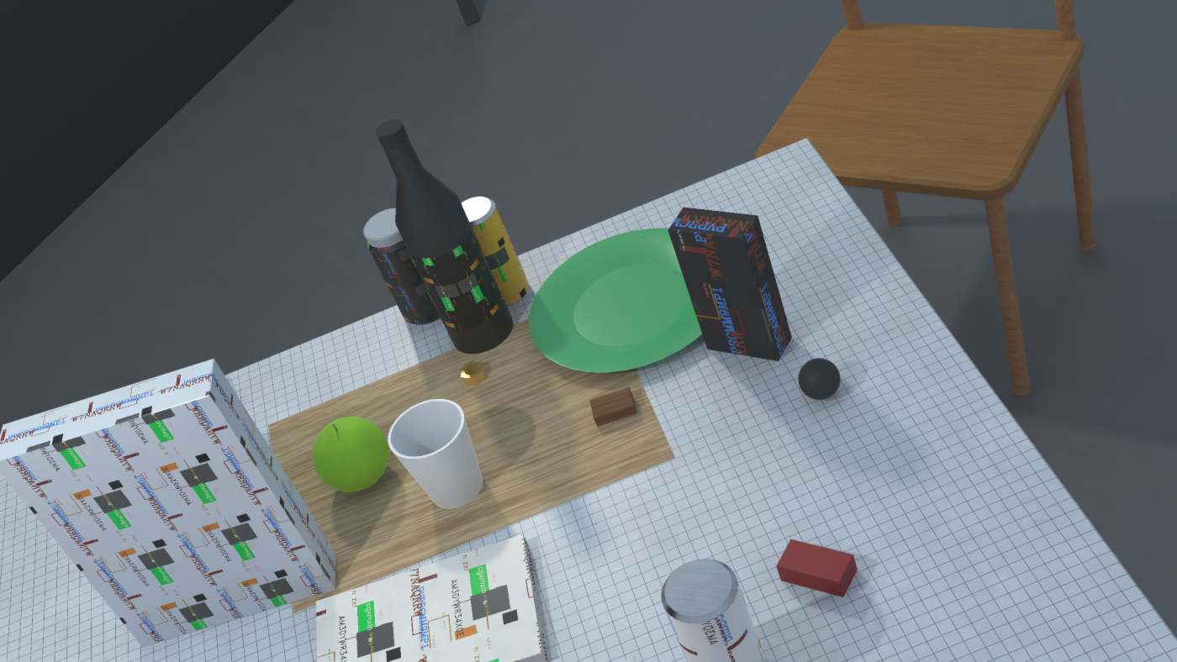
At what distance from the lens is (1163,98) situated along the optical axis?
119.56 inches

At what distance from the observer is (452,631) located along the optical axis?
1446mm

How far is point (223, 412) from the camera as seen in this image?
1392 mm

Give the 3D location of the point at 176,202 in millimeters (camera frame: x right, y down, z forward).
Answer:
(-1053, -329, 3868)

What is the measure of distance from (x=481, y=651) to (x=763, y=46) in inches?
96.32

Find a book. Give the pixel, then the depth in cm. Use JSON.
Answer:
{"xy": [440, 612], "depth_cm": 146.8}

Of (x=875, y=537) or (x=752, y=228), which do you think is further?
(x=752, y=228)

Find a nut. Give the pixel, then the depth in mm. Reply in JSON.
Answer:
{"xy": [472, 373], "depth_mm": 1743}

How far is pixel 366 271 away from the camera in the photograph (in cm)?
340.1

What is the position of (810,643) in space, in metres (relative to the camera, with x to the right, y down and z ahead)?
(0.196, 0.277, 1.342)

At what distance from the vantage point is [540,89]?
3753 millimetres

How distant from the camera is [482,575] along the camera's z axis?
1.488 m

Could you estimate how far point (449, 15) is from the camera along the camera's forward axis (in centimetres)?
417.4

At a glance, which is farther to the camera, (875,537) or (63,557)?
(63,557)

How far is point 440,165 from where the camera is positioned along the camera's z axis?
3631 millimetres

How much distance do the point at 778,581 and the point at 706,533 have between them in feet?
0.323

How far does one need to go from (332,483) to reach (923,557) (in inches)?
24.77

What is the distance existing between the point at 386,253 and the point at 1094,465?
4.193 ft

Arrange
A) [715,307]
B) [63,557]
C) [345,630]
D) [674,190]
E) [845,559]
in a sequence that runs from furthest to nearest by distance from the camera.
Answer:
[674,190] > [63,557] > [715,307] > [345,630] > [845,559]
